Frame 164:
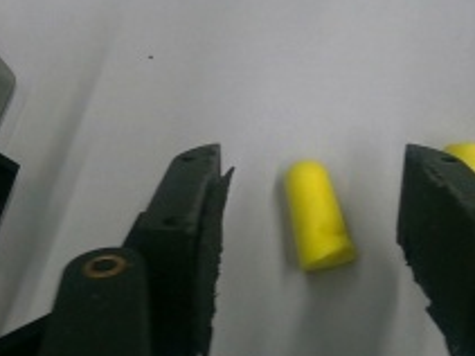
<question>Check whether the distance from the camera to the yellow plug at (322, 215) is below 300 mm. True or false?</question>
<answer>true</answer>
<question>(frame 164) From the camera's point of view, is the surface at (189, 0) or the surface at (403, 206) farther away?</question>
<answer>the surface at (189, 0)</answer>
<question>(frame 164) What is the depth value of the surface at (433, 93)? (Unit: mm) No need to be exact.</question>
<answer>127 mm</answer>
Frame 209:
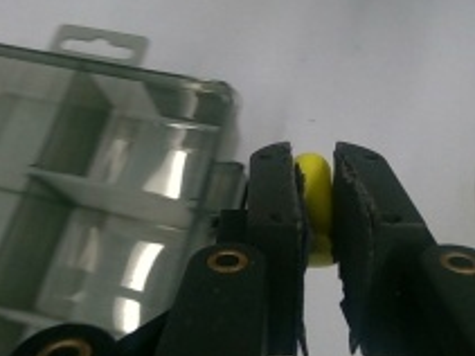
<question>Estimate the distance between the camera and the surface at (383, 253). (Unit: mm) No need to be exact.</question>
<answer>75 mm</answer>
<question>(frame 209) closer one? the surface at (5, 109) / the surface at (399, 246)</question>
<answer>the surface at (399, 246)</answer>
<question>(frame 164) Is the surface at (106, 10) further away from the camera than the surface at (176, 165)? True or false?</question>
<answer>true</answer>
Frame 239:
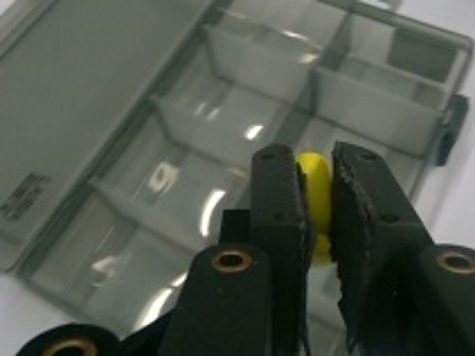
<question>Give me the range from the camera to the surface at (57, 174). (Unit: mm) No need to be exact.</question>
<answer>248 mm</answer>
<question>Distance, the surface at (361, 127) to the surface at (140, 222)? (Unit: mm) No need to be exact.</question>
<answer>122 mm</answer>
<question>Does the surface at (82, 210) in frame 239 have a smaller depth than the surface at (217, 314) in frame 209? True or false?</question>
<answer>false</answer>
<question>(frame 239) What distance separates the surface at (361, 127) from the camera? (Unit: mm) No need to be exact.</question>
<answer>254 mm</answer>
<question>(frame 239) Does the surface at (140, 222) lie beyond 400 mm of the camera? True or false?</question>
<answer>false</answer>
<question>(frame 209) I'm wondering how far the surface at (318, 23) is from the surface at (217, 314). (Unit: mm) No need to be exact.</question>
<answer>209 mm</answer>
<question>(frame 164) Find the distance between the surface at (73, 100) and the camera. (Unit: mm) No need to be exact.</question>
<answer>130 mm</answer>
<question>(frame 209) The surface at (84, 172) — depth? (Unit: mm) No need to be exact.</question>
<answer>221 mm</answer>
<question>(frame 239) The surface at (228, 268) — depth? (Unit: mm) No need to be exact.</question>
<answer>70 mm</answer>
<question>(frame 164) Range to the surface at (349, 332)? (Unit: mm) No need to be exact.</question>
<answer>110 mm</answer>
